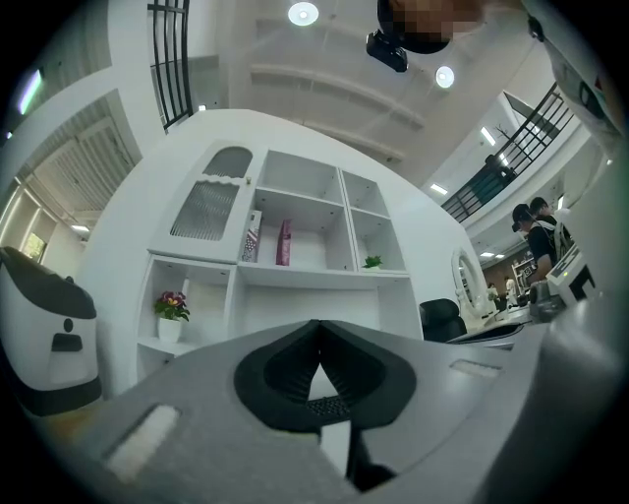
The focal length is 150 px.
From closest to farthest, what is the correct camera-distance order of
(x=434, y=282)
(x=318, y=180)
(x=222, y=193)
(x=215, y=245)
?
(x=215, y=245) < (x=222, y=193) < (x=318, y=180) < (x=434, y=282)

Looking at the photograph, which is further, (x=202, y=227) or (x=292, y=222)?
(x=292, y=222)

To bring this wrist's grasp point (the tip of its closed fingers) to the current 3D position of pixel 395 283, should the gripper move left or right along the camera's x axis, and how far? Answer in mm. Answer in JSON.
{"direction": "right", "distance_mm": 386}

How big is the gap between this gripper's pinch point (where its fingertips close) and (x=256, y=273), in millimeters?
407

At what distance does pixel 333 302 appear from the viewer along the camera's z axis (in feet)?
2.330

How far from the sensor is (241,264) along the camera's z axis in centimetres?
40.1

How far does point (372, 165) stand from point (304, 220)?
139.3 cm

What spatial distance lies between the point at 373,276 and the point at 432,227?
1.338m

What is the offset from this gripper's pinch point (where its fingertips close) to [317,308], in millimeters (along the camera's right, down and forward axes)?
(1, 228, 566)

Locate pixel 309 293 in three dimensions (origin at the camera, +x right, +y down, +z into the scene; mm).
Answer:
(-34, 214, 696)

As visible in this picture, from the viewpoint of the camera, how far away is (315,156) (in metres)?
1.289

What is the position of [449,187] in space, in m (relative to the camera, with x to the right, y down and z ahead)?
(3.811, -1.767, 3.205)

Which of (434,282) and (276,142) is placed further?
(276,142)

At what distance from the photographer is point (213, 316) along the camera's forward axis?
20.32 inches

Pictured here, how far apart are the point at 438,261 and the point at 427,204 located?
861 millimetres

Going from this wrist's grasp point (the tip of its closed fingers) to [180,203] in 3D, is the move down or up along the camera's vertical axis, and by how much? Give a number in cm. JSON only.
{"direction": "up", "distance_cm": 21.3}

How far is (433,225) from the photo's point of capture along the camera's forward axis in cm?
136.9

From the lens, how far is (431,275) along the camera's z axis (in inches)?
39.24

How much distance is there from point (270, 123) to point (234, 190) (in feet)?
5.510

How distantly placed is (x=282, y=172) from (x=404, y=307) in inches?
38.13

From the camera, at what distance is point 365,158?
5.238 feet

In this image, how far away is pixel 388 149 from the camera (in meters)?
4.028

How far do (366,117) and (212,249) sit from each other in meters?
4.975

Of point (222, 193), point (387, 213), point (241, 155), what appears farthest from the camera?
point (387, 213)

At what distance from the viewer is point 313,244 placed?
2.625 ft

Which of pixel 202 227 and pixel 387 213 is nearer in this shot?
pixel 202 227

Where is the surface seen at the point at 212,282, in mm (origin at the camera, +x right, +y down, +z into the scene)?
(-410, 130, 513)
